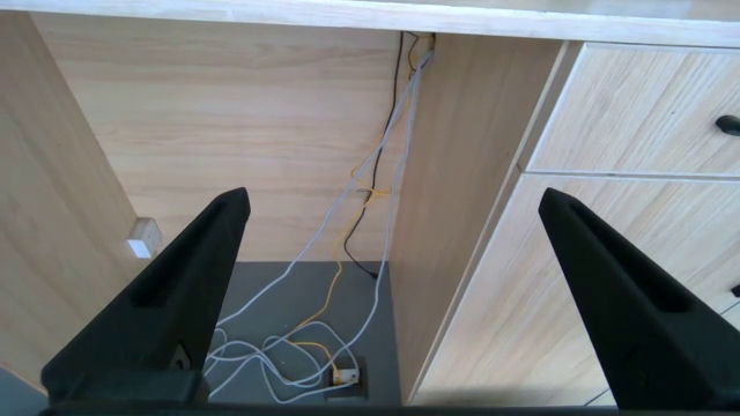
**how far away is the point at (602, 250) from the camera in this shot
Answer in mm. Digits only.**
97

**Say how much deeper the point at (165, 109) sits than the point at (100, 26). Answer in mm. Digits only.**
122

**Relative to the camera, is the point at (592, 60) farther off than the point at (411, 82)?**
no

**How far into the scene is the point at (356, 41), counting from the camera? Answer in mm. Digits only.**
768

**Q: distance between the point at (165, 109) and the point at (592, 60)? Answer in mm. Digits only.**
856

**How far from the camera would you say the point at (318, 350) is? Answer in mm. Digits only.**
1072

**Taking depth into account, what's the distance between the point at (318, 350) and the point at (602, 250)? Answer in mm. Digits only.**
1058

